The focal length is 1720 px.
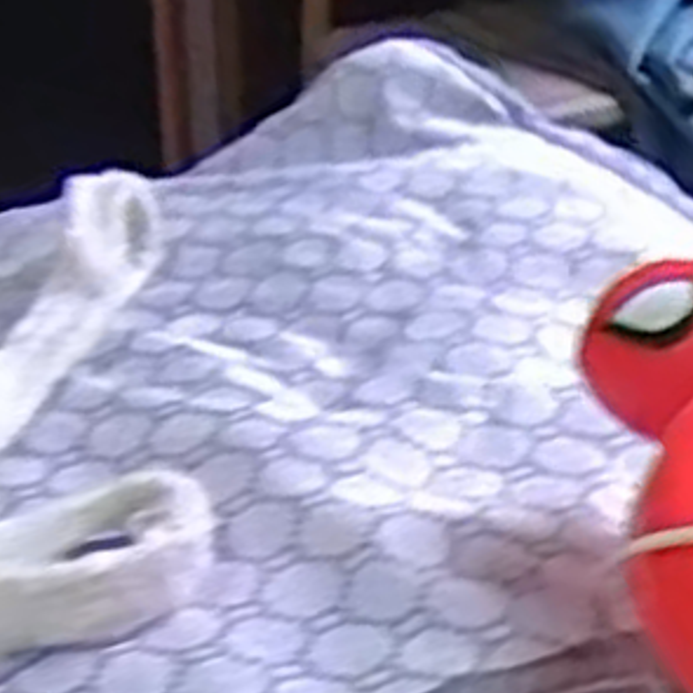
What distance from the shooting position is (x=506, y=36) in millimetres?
1646

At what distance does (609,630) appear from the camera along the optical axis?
0.603 metres

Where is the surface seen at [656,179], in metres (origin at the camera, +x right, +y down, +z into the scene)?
(0.174, -0.093, 0.971)

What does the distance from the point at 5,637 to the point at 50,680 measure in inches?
0.90

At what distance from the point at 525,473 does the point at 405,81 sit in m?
0.428

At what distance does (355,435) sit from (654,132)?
86.7 centimetres

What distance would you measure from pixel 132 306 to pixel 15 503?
0.617ft

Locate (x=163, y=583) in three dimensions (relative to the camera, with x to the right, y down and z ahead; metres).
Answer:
(-0.067, 0.087, 0.628)

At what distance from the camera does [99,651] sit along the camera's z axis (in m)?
0.612

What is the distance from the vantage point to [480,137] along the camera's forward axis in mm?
1041

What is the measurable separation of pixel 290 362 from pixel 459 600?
0.228 m

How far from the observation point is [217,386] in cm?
78.1

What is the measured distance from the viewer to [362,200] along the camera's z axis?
3.147 ft

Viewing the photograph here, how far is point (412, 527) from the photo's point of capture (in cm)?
66.2

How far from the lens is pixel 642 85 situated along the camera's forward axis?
153.0 centimetres

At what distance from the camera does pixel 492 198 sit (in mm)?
943

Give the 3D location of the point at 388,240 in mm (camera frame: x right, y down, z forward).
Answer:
(22, -54, 900)

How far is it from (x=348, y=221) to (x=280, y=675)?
38.4cm
